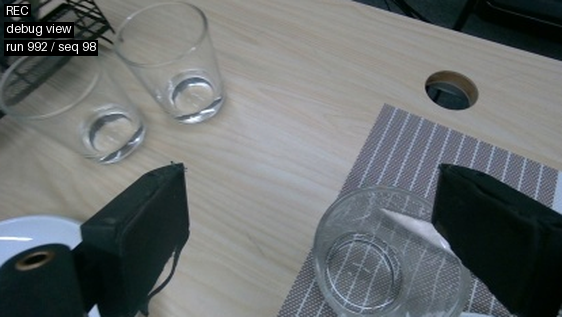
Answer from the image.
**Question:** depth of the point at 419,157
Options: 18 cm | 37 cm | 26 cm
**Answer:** 26 cm

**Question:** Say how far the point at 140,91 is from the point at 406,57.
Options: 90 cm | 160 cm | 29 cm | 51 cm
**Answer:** 29 cm

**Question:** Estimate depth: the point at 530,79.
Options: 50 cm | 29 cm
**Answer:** 29 cm

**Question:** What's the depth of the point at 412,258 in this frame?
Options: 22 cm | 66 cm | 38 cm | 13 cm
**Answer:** 22 cm

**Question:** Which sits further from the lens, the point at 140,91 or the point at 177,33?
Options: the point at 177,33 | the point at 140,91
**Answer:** the point at 140,91

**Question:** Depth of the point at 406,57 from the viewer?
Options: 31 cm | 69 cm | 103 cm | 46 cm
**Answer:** 31 cm

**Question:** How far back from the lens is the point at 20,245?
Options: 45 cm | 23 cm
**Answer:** 23 cm

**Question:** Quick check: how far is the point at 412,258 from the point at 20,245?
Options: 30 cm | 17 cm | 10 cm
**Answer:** 30 cm

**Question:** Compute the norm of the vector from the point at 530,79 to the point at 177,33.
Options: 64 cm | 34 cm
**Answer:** 34 cm

